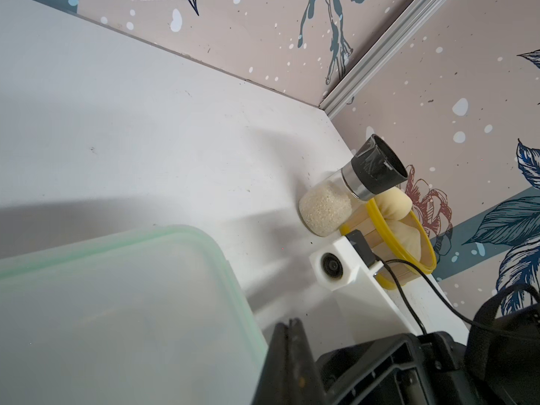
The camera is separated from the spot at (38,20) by 0.244 m.
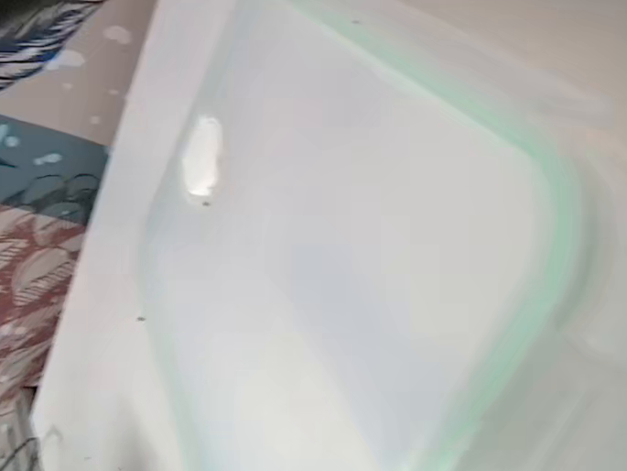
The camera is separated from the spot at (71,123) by 0.668 m.
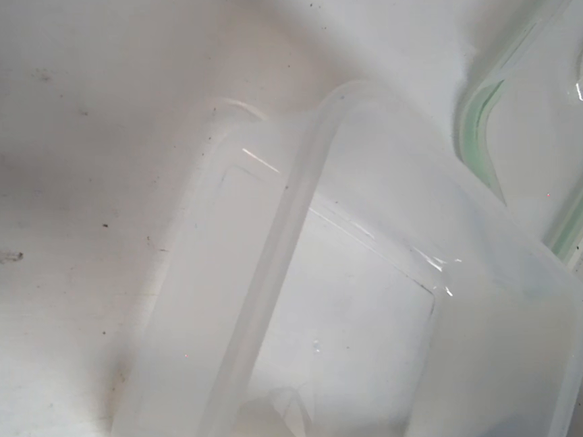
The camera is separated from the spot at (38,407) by 0.132 m.
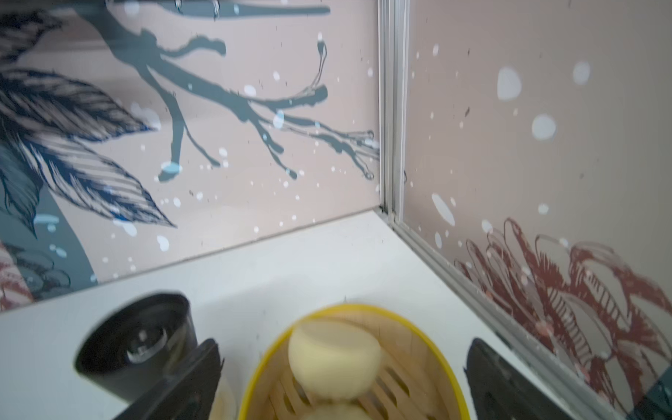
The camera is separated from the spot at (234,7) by 0.395 m.
